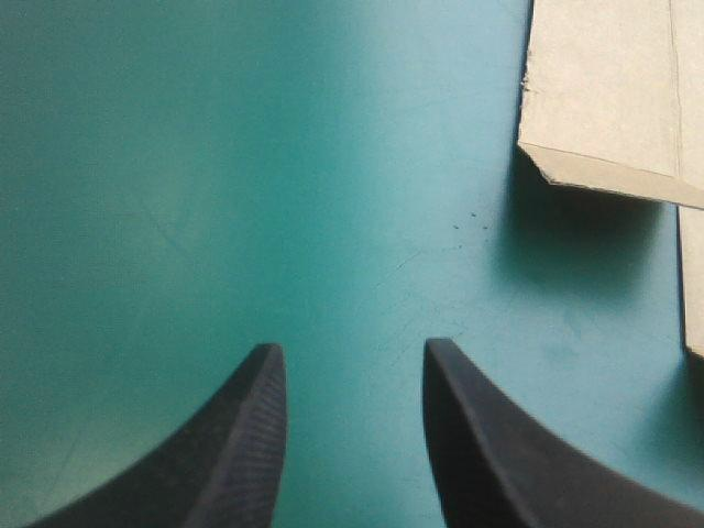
Input: Can you tell me whether the box at [604, 99] or the surface at [451, 387] is closer to the camera?
Output: the surface at [451, 387]
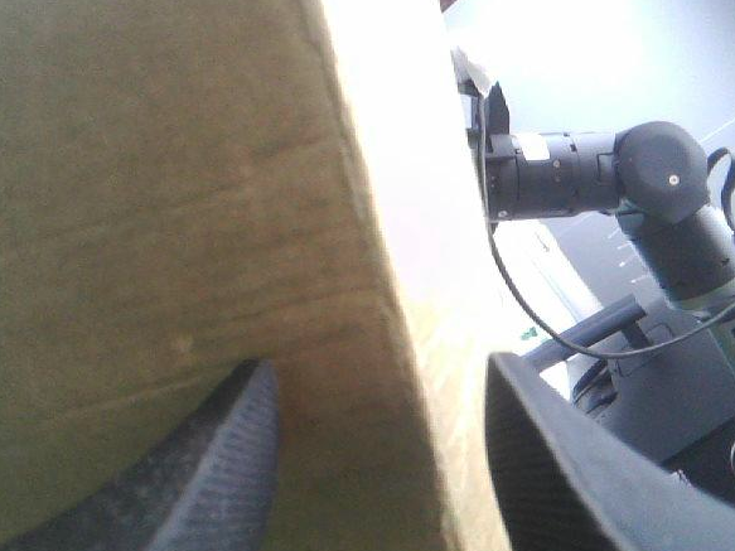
Input: Can you tell me whether the surface at [591, 482] or the box at [141, 192] is closer to the camera?
Output: the surface at [591, 482]
